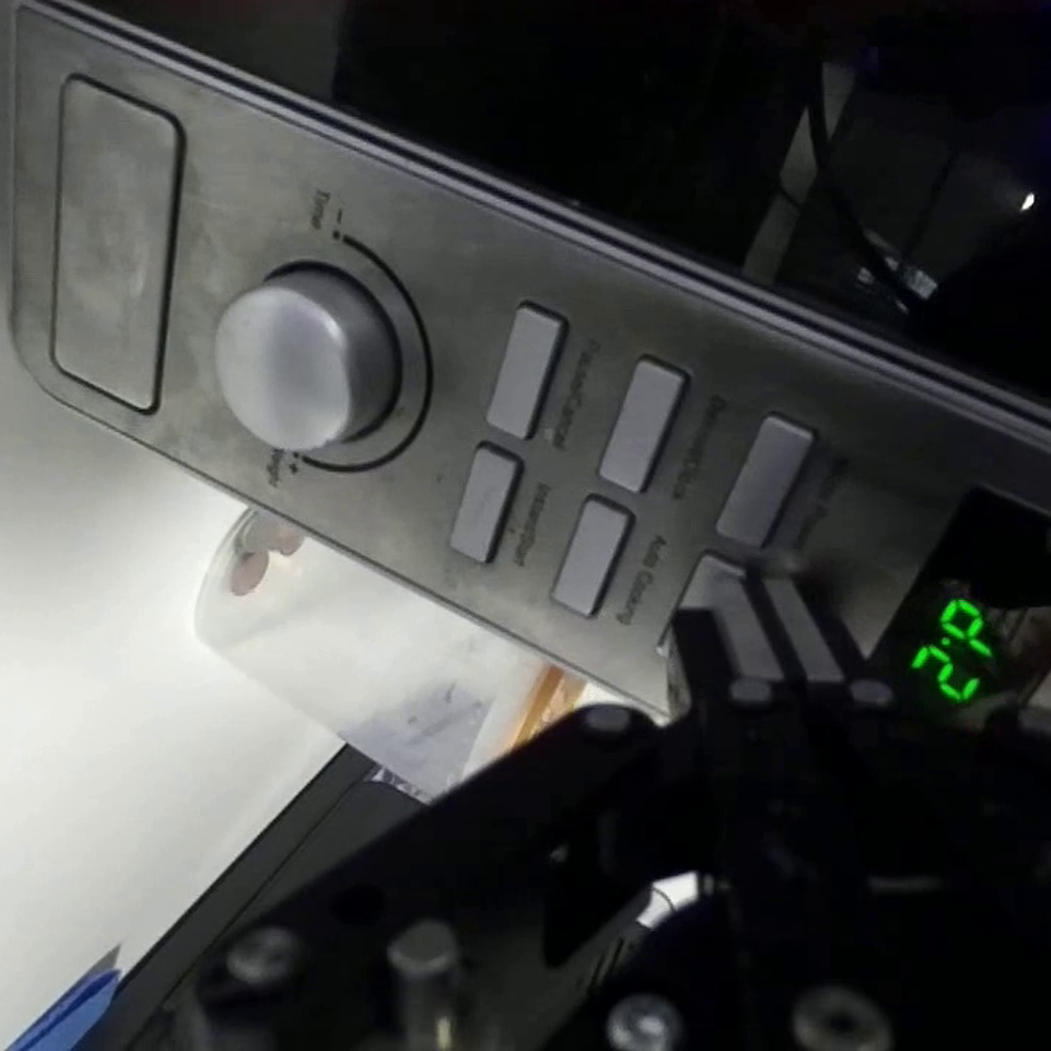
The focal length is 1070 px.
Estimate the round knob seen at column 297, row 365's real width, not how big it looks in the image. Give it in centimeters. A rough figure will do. 3 centimeters
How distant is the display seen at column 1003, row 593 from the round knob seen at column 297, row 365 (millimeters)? 125 millimeters
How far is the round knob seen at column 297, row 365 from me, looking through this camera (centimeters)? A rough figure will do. 19 centimeters
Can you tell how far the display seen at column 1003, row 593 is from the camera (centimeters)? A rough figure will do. 17 centimeters
